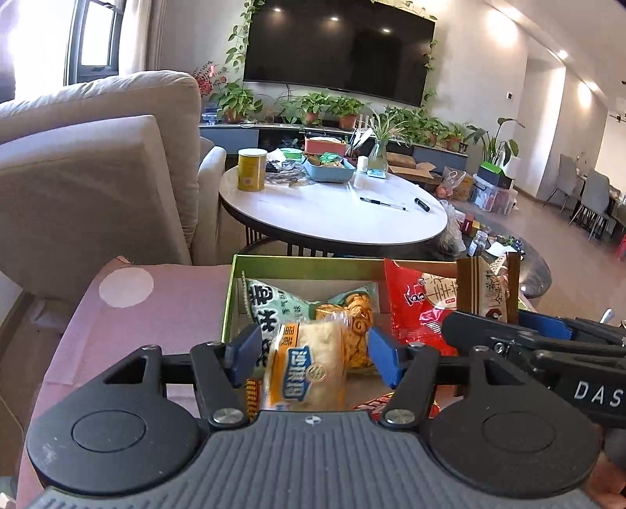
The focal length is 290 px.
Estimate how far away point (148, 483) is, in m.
0.04
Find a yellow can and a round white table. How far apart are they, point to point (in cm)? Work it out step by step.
Yellow can: pixel (251, 170), depth ≈ 79.8 cm
Round white table: pixel (333, 211), depth ≈ 76.8 cm
Difference in the image plane ≈ 26.3 cm
Depth difference = 79.8 − 76.8 = 3.0 cm
Total distance = √(difference in the image plane² + depth difference²) = √(26.3² + 3.0²) = 26.5 cm
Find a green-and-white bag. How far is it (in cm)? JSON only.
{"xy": [270, 309], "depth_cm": 21.2}
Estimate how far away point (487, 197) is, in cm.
227.5
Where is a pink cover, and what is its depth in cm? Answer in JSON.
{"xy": [156, 309], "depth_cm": 26.4}
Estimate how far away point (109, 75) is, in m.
1.32
